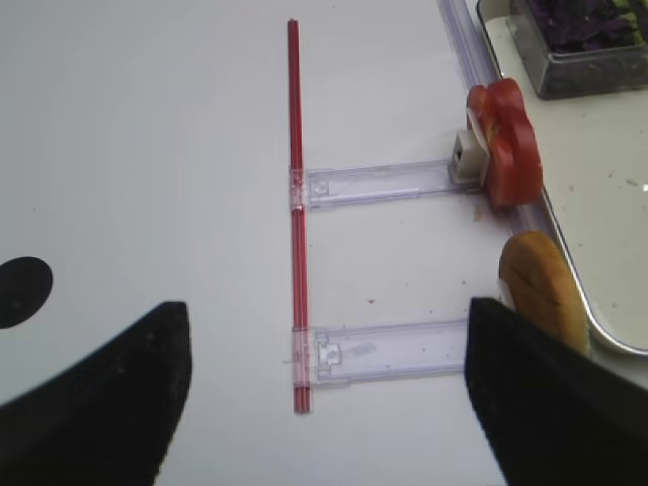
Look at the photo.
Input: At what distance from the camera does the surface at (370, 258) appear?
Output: 37.2 centimetres
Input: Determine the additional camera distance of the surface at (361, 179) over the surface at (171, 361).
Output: 30.6 centimetres
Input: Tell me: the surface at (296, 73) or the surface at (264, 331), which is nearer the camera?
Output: The surface at (264, 331)
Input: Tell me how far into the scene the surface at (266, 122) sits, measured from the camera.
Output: 46.0 centimetres
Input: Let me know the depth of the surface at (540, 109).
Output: 43.4 centimetres
